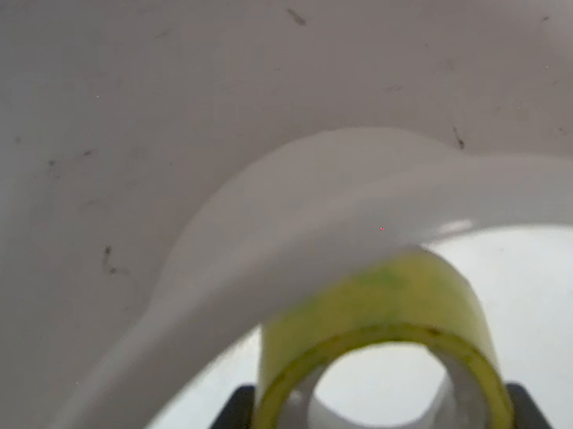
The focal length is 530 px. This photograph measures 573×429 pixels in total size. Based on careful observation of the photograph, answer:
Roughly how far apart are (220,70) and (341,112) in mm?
25

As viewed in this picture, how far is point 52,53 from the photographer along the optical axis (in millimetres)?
100

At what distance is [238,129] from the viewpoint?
108mm

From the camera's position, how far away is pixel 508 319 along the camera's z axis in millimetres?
132

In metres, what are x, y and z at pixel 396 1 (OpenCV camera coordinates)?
(0.022, -0.041, 0.102)

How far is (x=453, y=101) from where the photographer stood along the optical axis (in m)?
0.110

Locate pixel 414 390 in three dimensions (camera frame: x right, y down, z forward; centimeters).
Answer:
(3.2, 3.9, 13.5)

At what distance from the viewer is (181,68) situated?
4.04 inches

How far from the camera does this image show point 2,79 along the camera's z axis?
0.330 feet

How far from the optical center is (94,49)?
100 millimetres

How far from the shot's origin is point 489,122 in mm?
113

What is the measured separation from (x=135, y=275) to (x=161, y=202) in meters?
0.015

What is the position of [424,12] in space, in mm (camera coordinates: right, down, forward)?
(29, -39, 103)

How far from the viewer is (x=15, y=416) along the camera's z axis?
0.124 m
